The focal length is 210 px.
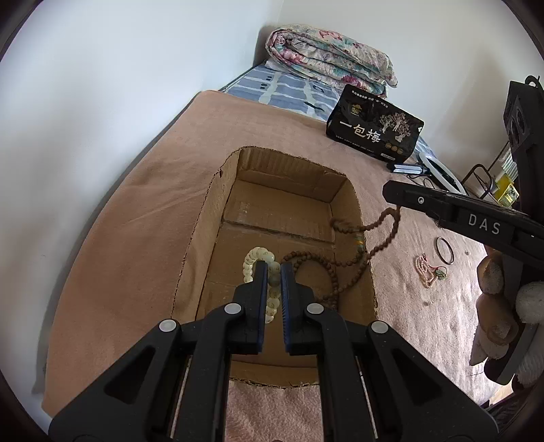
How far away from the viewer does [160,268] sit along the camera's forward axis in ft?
0.68

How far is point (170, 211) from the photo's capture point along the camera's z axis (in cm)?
25.3

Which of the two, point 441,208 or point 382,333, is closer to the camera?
point 382,333

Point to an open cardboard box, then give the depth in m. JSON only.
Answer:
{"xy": [203, 217], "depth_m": 0.200}

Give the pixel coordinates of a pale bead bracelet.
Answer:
(250, 261)

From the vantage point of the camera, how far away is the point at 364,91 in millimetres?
387

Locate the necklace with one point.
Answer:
[374, 248]

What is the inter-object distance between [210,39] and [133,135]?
13.39 inches

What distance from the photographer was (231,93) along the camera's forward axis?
1.903ft

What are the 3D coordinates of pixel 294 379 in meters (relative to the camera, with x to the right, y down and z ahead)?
(0.018, 0.132, 0.129)

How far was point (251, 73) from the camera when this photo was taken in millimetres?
811

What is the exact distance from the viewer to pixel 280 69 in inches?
35.84

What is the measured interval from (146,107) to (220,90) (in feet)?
1.30

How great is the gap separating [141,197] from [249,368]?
0.829 feet

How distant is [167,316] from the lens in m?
0.18

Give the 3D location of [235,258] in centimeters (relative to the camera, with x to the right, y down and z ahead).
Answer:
(-4.2, 5.0, 23.6)

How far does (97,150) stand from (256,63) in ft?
3.49

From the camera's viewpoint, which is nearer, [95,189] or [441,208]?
[441,208]

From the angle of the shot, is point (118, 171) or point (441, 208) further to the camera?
point (118, 171)

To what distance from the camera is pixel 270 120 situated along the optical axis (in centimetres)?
46.7
